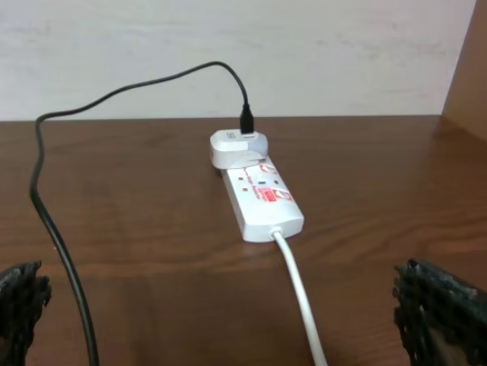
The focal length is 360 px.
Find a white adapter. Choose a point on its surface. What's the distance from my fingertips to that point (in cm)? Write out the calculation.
Where the fingertips would meet: at (210, 296), depth ≈ 9.5 cm
White adapter: at (238, 150), depth ≈ 41.3 cm
Ahead = object depth − fingertip depth = 41.3 − 9.5 = 31.8 cm
Right of the fingertips ≈ 3.1 cm
Down from the fingertips ≈ -5.0 cm
Distance = √(ahead² + right² + down²) = √(31.8² + 3.1² + (-5.0)²) = 32.3 cm
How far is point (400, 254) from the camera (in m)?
0.34
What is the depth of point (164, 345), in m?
0.26
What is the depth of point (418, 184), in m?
0.45
